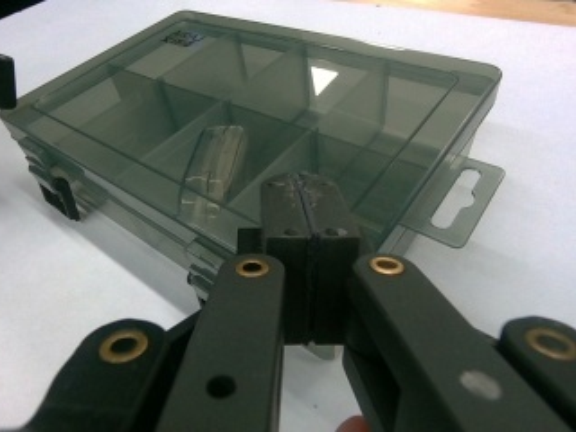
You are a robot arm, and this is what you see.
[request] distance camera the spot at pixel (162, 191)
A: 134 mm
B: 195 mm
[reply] A
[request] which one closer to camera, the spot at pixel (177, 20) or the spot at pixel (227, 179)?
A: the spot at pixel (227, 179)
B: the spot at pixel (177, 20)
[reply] A
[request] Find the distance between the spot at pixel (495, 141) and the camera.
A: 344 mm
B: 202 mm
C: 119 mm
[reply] B
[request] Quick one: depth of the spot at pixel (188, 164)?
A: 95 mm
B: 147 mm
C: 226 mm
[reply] B
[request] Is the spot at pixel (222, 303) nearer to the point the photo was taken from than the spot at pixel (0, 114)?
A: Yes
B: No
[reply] A
